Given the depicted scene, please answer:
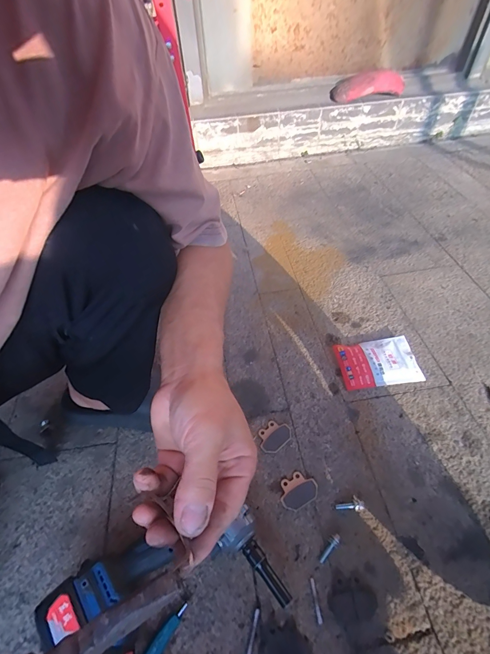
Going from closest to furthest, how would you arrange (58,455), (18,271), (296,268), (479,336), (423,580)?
(18,271) → (423,580) → (58,455) → (479,336) → (296,268)

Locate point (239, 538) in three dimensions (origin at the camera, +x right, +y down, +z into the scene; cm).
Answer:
(-0.7, 26.4, 39.3)

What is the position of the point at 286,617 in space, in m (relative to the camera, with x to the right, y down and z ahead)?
(0.050, 0.350, 0.379)

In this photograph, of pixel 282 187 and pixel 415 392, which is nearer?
pixel 415 392

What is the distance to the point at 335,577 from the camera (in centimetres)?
40.0

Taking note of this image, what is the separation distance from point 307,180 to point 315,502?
941 millimetres

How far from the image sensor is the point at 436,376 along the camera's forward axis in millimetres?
575

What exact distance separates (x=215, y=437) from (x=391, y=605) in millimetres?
376

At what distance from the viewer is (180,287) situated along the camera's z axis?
310 mm

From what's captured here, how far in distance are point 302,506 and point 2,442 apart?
1.387 feet

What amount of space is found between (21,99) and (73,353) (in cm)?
23.2

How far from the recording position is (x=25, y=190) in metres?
0.195

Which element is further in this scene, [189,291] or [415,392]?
[415,392]

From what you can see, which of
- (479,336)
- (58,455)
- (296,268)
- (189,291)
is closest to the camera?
(189,291)

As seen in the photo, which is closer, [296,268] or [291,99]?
[296,268]

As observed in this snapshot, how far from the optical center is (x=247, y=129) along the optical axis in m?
1.035

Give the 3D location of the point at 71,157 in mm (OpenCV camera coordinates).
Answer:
(-110, -107, 199)

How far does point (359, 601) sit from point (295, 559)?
84 mm

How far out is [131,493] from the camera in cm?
47.4

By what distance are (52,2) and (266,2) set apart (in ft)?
3.453

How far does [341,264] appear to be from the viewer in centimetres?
77.5

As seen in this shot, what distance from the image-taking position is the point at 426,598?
383 millimetres

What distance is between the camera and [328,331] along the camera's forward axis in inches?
25.58
